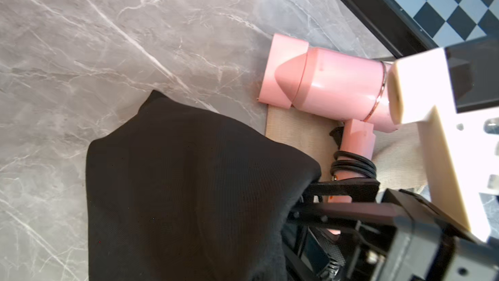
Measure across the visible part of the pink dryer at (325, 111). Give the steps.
Real size ≈ 15.4 cm
Edge pixels: (259, 93), (394, 130)
Size in the image = √((394 - 259)² + (130 - 93)²) = 140 px
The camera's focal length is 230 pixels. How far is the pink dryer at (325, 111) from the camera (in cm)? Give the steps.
Distance = focal length · real size / size in the image = 230 · 15.4 / 140 = 25.3 cm
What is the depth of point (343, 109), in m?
0.245
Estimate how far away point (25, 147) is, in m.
0.236
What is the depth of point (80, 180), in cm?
24.0
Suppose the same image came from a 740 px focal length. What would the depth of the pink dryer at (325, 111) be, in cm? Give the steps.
Distance = focal length · real size / size in the image = 740 · 15.4 / 140 = 81.4 cm
